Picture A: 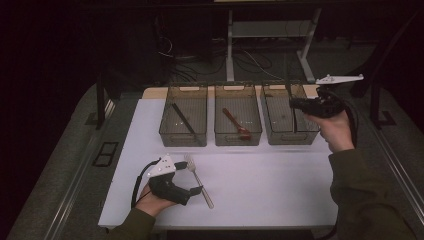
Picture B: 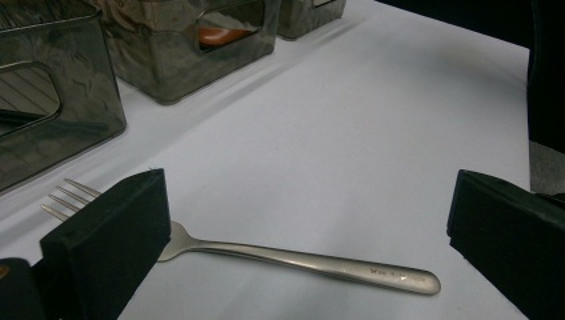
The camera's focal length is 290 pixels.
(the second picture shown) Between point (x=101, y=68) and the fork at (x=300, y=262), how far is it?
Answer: Around 15.5 cm.
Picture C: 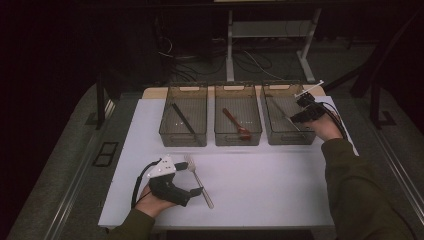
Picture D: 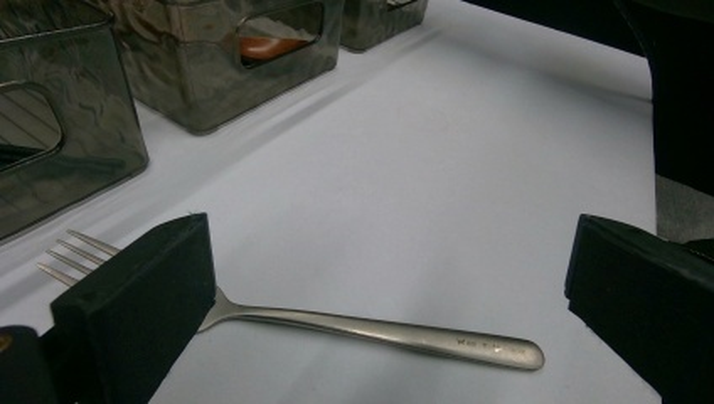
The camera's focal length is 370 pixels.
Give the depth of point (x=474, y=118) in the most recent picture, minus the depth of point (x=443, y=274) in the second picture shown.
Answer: 13.3 cm.
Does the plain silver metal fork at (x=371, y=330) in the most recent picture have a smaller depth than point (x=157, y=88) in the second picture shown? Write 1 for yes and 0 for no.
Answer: 1
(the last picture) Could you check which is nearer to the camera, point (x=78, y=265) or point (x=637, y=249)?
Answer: Point (x=637, y=249).
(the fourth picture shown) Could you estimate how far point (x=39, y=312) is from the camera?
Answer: Around 13.7 cm.
